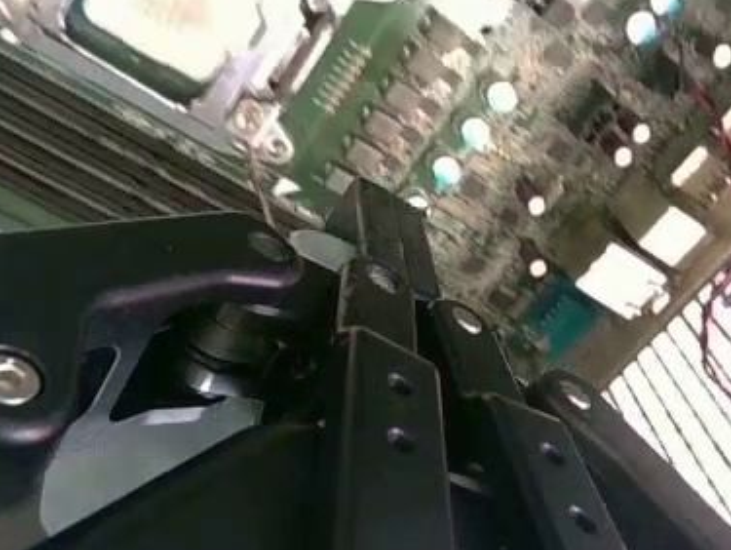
If I'm looking through this camera, how far away is the spot at pixel x=626, y=311? No need to be exact. Reply in plain English. Answer: The depth is 235 mm.
Report the depth value at the spot at pixel x=726, y=176. No need to be exact. Reply in plain English. Answer: That's 231 mm.
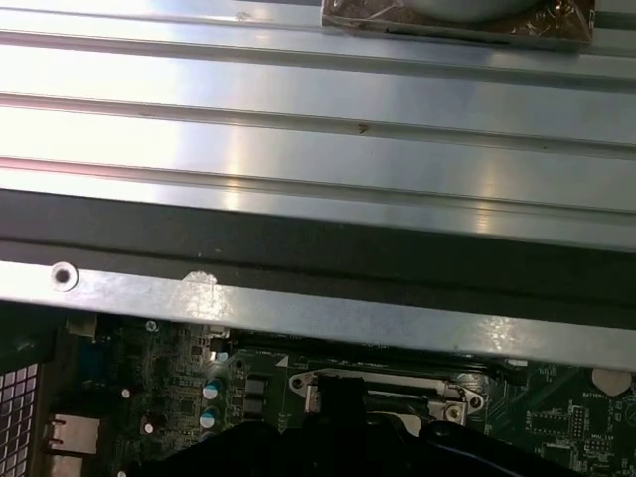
If I'm looking through this camera, how far away is the spot at pixel x=114, y=93? No need to be exact. Reply in plain English. Answer: The depth is 234 mm.
Report the depth value at the spot at pixel x=379, y=286. No need to be exact. Reply in plain English. Answer: That's 63 mm.
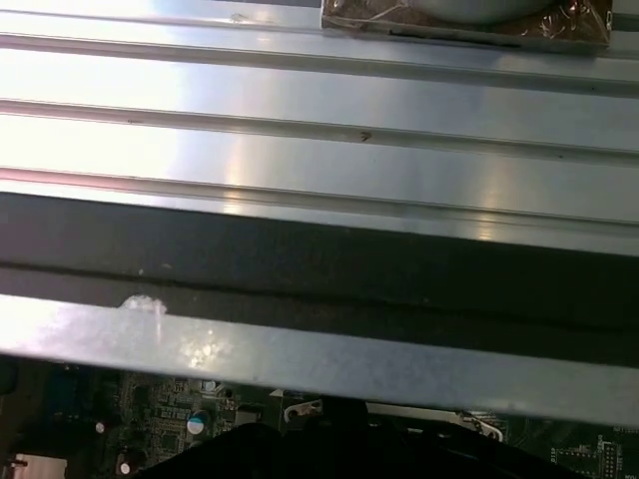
If I'm looking through this camera, how far away is the spot at pixel x=512, y=58? No need to be exact. Reply in plain English. Answer: The depth is 227 mm.
Report the depth value at the spot at pixel x=416, y=114. No need to be exact. Reply in plain English. Answer: That's 223 mm.
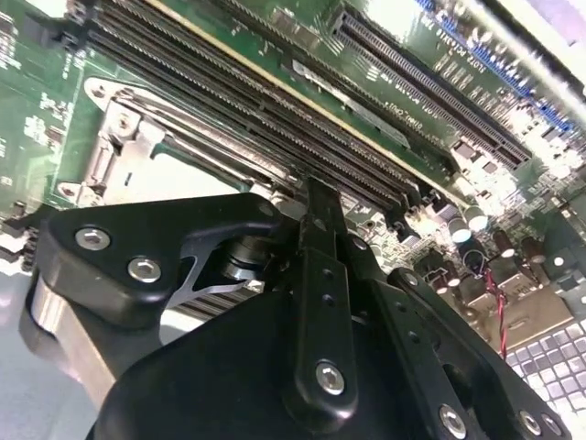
If I'm looking through this camera, how far away is the spot at pixel x=254, y=38? No need to be exact. Reply in plain English. Answer: The depth is 109 mm.
Report the depth value at the spot at pixel x=318, y=346. No need to be exact. Reply in plain English. Answer: That's 68 mm.
